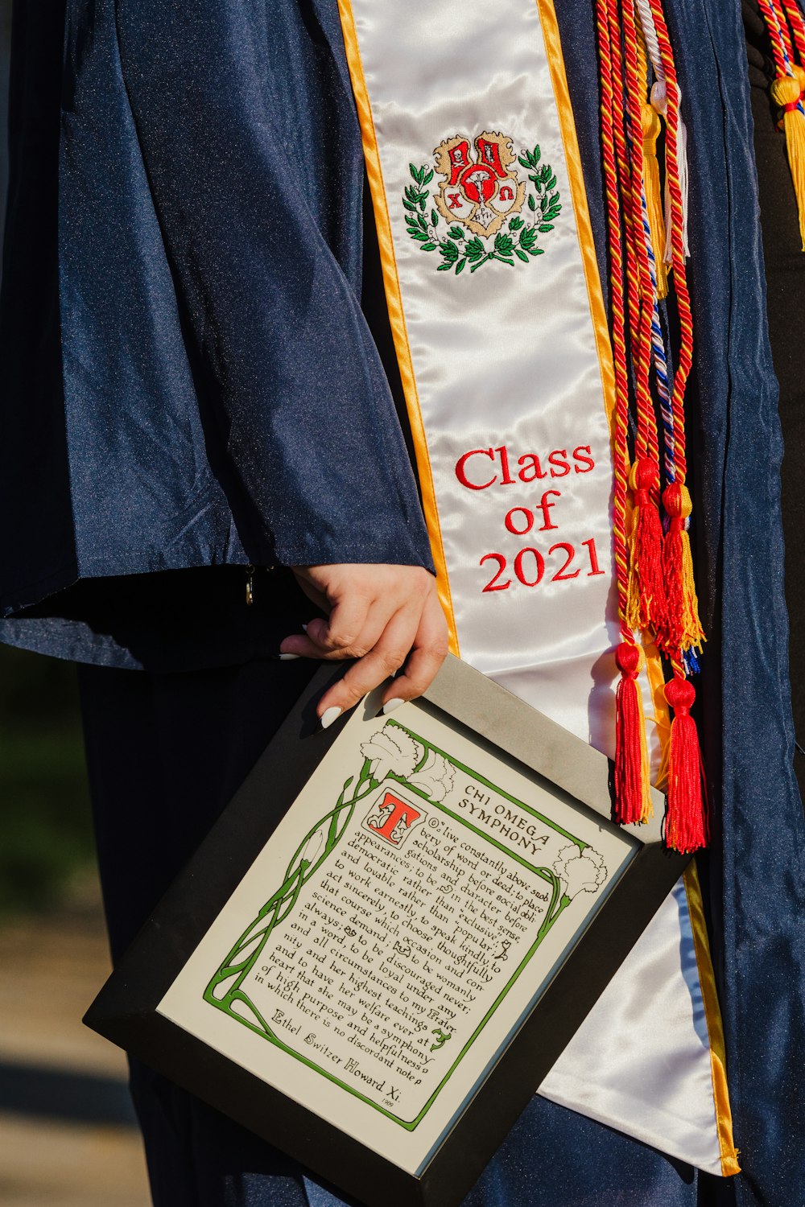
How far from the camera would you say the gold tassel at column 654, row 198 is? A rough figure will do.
Approx. 51 in.

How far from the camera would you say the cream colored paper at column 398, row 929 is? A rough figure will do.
Approx. 49 in.

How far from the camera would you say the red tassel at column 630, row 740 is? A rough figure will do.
Approx. 50 in.

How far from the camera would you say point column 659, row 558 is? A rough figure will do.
Approx. 50 in.

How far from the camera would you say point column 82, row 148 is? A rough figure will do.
Approx. 49 in.

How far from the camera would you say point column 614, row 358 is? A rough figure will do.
Approx. 52 in.

